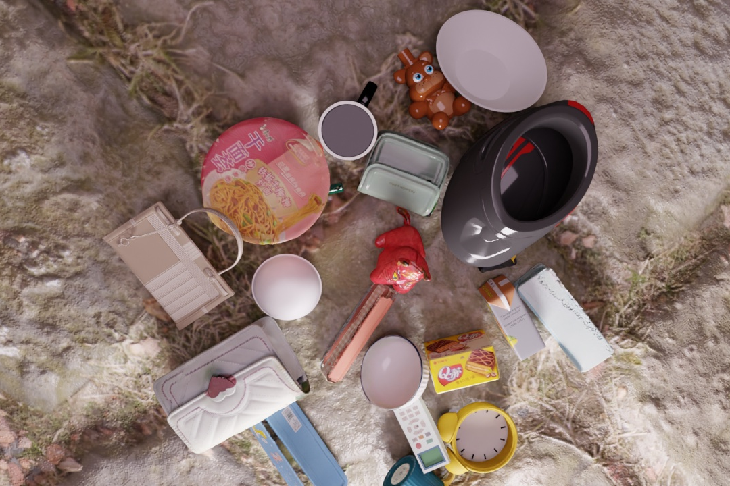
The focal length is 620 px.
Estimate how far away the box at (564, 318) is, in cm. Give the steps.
Endpoints: (528, 271), (600, 364)
Actual size ≈ 19.7 cm
Size in pixels = √((600 - 528)² + (364 - 271)²) = 118 px
Depth = focal length · actual size / size in pixels = 620 · 19.7 / 118 = 103.5 cm
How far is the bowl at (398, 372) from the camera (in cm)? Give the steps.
Endpoints: (394, 335), (394, 409)
Actual size ≈ 12.0 cm
Size in pixels = 409 - 335 = 74 px
Depth = focal length · actual size / size in pixels = 620 · 12.0 / 74 = 100.5 cm
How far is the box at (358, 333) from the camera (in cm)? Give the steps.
Endpoints: (388, 286), (325, 379)
Actual size ≈ 18.2 cm
Size in pixels = √((388 - 325)² + (379 - 286)²) = 112 px
Depth = focal length · actual size / size in pixels = 620 · 18.2 / 112 = 100.8 cm
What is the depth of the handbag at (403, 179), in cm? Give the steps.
Endpoints: (366, 162), (441, 190)
Actual size ≈ 12.1 cm
Size in pixels = √((441 - 366)² + (190 - 162)²) = 80 px
Depth = focal length · actual size / size in pixels = 620 · 12.1 / 80 = 93.8 cm
